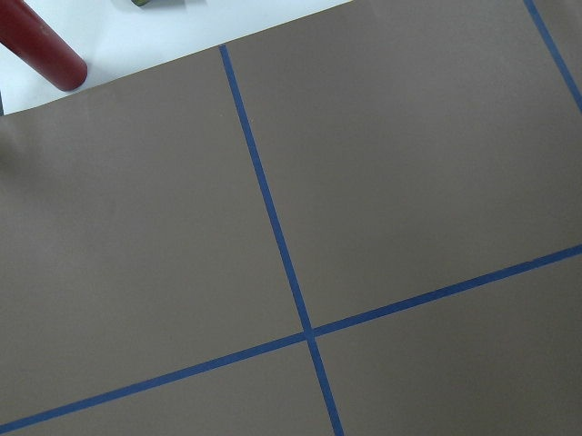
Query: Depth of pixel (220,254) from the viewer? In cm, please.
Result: Roughly 51.9 cm.
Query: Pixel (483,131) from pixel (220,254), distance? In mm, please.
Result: It's about 357 mm.
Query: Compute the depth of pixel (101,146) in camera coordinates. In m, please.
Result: The depth is 0.563 m.
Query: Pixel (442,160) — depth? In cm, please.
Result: About 51.7 cm.
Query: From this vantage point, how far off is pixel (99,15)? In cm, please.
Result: The depth is 72.5 cm.
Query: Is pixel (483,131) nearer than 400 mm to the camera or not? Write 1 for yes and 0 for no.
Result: 0
